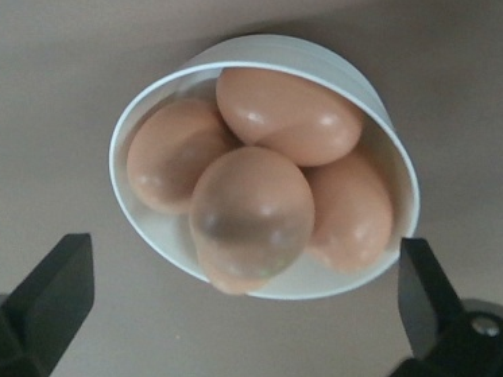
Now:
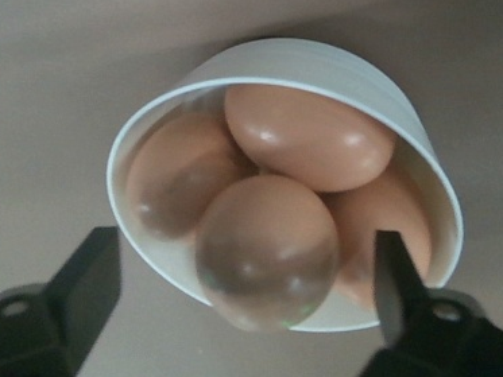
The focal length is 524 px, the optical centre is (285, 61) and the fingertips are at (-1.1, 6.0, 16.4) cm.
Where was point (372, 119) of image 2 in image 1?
[345, 100]
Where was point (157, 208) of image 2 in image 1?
[154, 178]
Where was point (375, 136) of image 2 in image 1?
[347, 116]
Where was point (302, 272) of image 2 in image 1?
[282, 230]
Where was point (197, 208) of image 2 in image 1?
[190, 178]
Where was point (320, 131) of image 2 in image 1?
[299, 110]
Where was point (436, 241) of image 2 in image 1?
[397, 214]
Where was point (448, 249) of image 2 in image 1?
[407, 219]
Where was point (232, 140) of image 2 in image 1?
[222, 120]
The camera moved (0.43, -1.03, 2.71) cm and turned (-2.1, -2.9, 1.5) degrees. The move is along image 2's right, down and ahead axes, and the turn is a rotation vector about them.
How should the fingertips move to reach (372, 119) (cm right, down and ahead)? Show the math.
Same point in image 1: (345, 100)
Lens distortion: small
Without the rotation = (345, 100) rotated by (2.1, 2.9, -1.5) degrees = (373, 79)
Shift in y = 79 − 119 = -40 px
Pixels from centre = 79 − 61 = 18 px
Depth = (focal length × move down − pixels from centre × move ahead) / shift = (524 × (-1.03) − 18 × 2.71) / (-40) = (-539.72 − 48.78) / (-40) = -588.5 / (-40) = 14.7 cm
Right of the camera = (x − centre x) × depth / focal length = (372 − 285) × 14.7 / 524 = 2.4 cm
Down from the camera = (y − centre y) × depth / focal length = (119 − 61) × 14.7 / 524 = 1.6 cm
Offset = (right, down, depth) − fingertips = (2.4, 1.6, 14.7) − (-1.1, 6.0, 16.4) = (3.5, -4.4, -1.7) cm
If I closed now, would that point be between the fingertips? no
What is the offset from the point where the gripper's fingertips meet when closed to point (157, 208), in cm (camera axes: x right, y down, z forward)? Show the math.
Same point in image 1: (154, 178)
Lens distortion: small
Without the rotation = (154, 178) rotated by (2.1, 2.9, -1.5) degrees = (186, 160)
Shift in y = 160 − 208 = -48 px
Pixels from centre = 160 − 61 = 99 px
Depth = (focal length × move down − pixels from centre × move ahead) / shift = (524 × (-1.03) − 99 × 2.71) / (-48) = (-539.72 − 268.29) / (-48) = -808.01 / (-48) = 16.8 cm
Right of the camera = (x − centre x) × depth / focal length = (157 − 285) × 16.8 / 524 = -4.1 cm
Down from the camera = (y − centre y) × depth / focal length = (208 − 61) × 16.8 / 524 = 4.7 cm
Offset = (right, down, depth) − fingertips = (-4.1, 4.7, 16.8) − (-1.1, 6.0, 16.4) = (-3.0, -1.3, 0.4) cm
If I closed now, would that point be between the fingertips? maybe
